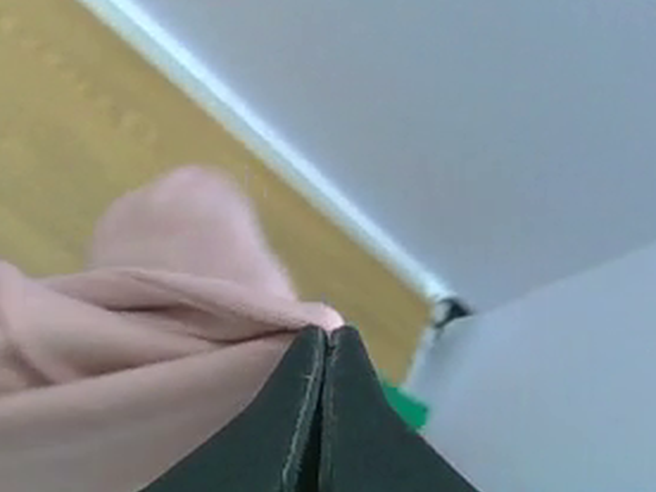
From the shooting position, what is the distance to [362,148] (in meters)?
0.762

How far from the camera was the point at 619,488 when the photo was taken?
22.38 inches

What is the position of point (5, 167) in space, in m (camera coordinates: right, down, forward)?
(-0.219, -0.054, 0.642)

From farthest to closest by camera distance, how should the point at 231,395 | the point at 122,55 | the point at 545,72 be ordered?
the point at 122,55 → the point at 545,72 → the point at 231,395

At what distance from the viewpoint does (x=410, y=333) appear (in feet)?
2.661

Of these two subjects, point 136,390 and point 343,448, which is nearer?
point 343,448

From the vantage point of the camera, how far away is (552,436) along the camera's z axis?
652 millimetres

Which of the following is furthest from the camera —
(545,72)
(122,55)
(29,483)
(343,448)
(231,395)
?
(122,55)

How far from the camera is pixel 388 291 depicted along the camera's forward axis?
812 mm

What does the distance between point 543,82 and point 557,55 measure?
0.081ft

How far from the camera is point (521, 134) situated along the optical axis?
0.682 meters

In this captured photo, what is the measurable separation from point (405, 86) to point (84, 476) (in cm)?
54.2

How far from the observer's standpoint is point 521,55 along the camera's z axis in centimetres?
63.2

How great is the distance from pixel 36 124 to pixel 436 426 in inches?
15.64

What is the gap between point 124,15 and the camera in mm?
741

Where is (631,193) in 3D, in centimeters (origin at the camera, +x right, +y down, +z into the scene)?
(22.4, -3.9, 68.1)

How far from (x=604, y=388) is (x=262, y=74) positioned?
0.356 metres

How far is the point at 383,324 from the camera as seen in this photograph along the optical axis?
795 mm

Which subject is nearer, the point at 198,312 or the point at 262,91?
the point at 198,312

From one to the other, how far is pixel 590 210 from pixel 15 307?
586 millimetres

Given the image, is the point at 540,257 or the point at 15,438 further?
the point at 540,257

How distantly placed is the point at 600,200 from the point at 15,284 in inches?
22.57

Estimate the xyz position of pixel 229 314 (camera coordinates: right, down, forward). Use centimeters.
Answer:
(-1.9, 1.3, 18.0)
